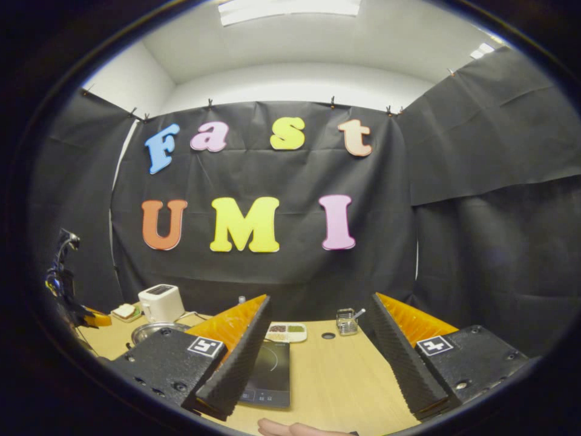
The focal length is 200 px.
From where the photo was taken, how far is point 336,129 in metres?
1.12

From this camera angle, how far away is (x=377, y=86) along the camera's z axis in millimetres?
1226

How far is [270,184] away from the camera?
1.05 m

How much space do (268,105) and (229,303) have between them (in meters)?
1.42

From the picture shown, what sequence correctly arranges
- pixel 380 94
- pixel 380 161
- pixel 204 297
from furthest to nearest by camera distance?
1. pixel 380 94
2. pixel 380 161
3. pixel 204 297

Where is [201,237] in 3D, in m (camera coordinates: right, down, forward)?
(-0.482, 0.112, 0.972)

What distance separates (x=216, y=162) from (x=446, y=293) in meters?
1.44

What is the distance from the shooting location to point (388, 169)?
3.343 ft

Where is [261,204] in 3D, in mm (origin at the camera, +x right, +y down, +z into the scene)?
(-158, -78, 1032)

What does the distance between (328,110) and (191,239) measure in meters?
1.28

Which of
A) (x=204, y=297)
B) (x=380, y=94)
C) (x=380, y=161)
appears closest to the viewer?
(x=204, y=297)

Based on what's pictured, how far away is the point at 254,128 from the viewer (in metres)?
1.10

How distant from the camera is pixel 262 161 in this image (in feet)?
3.53

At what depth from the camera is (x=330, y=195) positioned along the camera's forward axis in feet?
3.34

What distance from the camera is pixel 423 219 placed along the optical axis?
0.86 meters

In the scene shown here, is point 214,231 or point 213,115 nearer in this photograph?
point 214,231

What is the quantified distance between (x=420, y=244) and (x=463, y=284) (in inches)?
14.64

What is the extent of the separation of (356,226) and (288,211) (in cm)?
36.7

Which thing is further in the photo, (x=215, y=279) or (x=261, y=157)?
(x=261, y=157)

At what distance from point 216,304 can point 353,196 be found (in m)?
1.00

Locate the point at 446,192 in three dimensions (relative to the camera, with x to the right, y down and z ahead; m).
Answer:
(0.714, -0.141, 0.685)

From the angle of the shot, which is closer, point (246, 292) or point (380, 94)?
point (246, 292)

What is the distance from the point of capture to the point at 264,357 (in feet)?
1.50
